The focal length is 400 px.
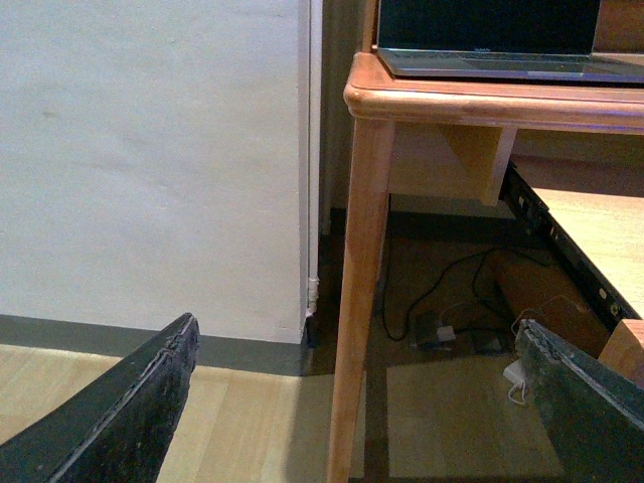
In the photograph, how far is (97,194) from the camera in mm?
765

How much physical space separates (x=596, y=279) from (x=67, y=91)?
30.67 inches

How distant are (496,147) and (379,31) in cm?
29.3

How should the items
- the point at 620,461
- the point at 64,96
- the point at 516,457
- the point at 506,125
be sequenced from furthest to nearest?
the point at 516,457, the point at 64,96, the point at 506,125, the point at 620,461

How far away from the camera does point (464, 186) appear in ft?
1.407

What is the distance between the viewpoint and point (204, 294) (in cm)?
87.4

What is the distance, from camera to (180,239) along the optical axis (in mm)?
803

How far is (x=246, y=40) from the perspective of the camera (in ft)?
1.982

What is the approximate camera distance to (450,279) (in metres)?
1.354

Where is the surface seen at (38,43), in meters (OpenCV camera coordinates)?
(-0.447, -0.322, 0.630)

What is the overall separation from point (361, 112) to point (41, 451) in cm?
33.4

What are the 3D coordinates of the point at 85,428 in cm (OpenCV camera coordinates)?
(-3.7, 2.9, 6.3)

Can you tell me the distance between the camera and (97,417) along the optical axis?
6.5 centimetres

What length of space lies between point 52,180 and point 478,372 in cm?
104.4

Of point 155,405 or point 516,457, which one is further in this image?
point 516,457

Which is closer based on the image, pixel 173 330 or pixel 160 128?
pixel 173 330

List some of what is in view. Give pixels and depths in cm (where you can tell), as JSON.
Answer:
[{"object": "open grey laptop", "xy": [504, 61]}, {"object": "white wall", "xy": [151, 151], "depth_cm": 70.9}]

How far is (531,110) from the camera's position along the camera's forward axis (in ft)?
1.082
